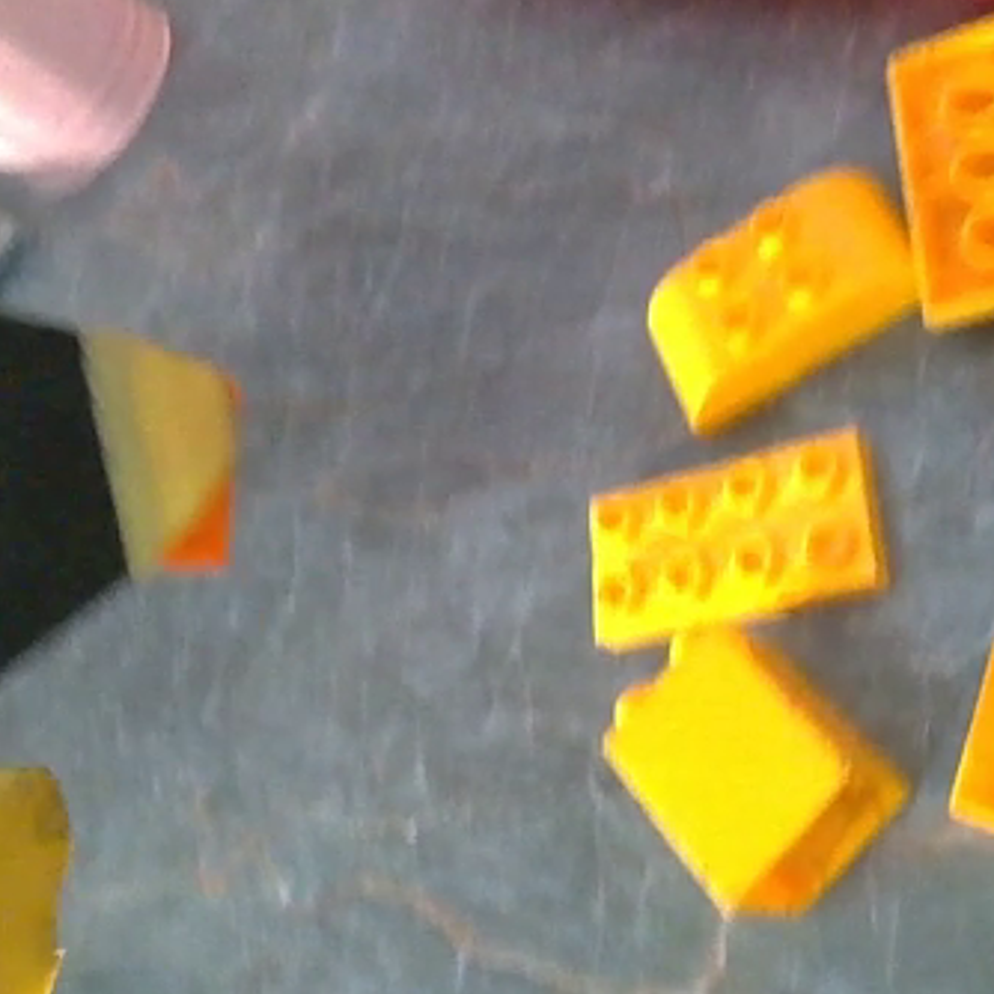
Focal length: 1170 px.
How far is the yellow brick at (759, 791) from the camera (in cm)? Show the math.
Physical size ≈ 4.8 cm
Edges: (652, 683), (841, 873)
Size in the image = sqrt((841 - 652)^2 + (873 - 683)^2) = 268 px
Distance from the camera = focal length * physical size / size in the image = 1170 * 4.8 / 268 = 21.0 cm
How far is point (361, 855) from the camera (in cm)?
27.0
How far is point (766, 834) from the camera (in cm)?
19.2
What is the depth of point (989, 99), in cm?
24.1
